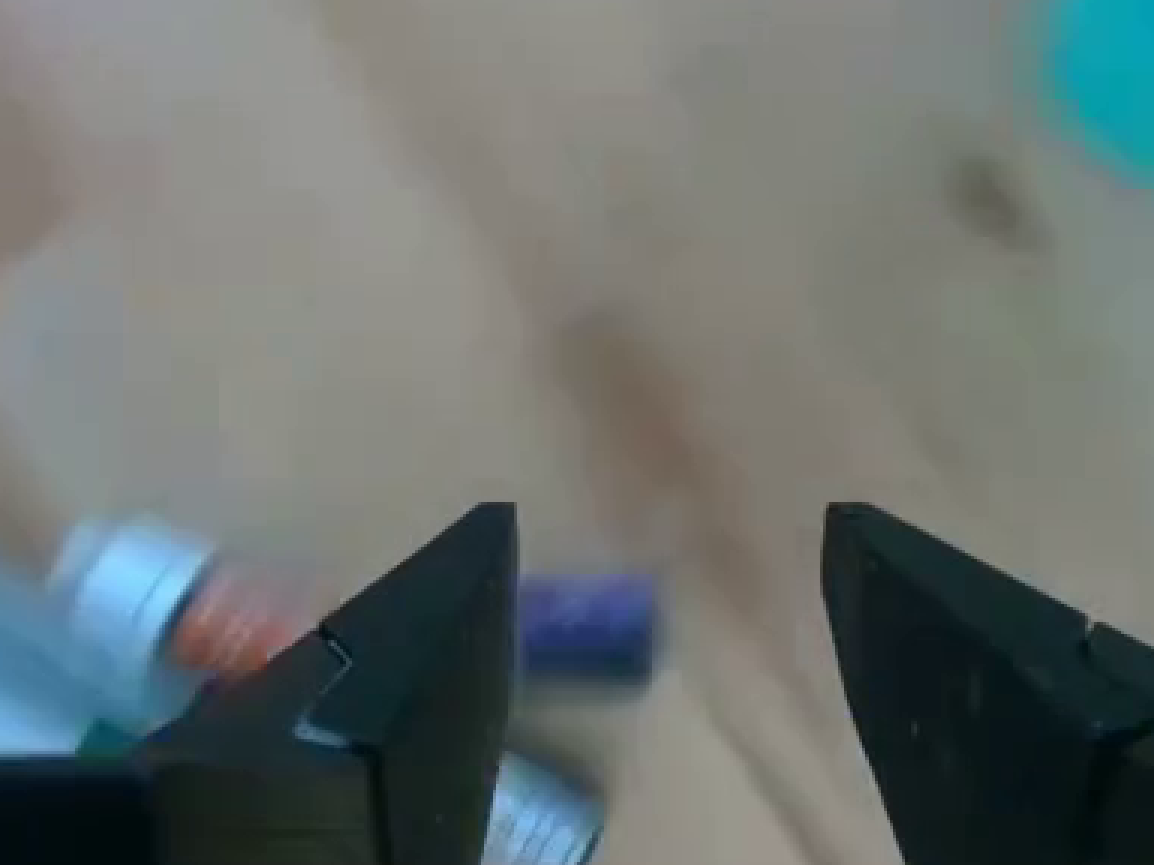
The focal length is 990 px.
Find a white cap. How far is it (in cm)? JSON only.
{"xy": [133, 563], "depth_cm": 16.4}
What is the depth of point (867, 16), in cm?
15.5
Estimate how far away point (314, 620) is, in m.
0.160
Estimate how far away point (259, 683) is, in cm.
6.6
